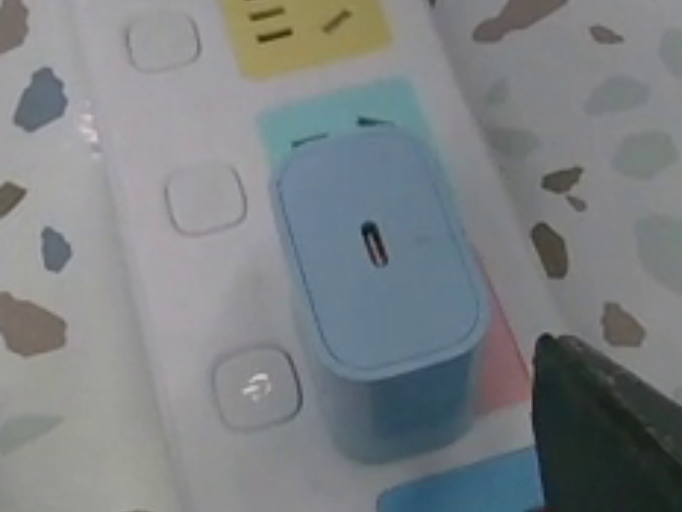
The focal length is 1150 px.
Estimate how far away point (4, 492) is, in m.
0.23
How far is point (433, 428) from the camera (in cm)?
19.1
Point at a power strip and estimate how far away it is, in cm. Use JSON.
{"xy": [251, 19], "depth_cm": 25.5}
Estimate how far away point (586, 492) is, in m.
0.12
